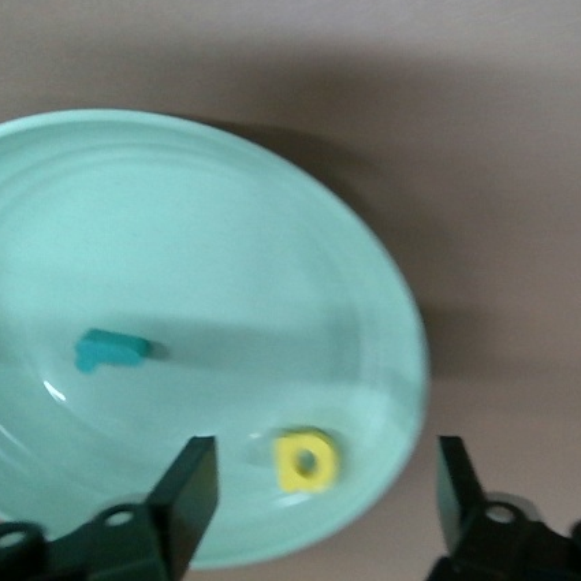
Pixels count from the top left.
Figure out whether the green plate at (82, 212) lies left or right of the hand.
(A) right (B) left
B
For the gripper to line up with the green plate at (82, 212), what vertical move in the tool frame is needed?
(A) 7.6 centimetres down (B) 7.6 centimetres up
B
Tell me how much farther the gripper must advance to line up with the green plate at (82, 212).
(A) 2.0 centimetres (B) 3.1 centimetres
B
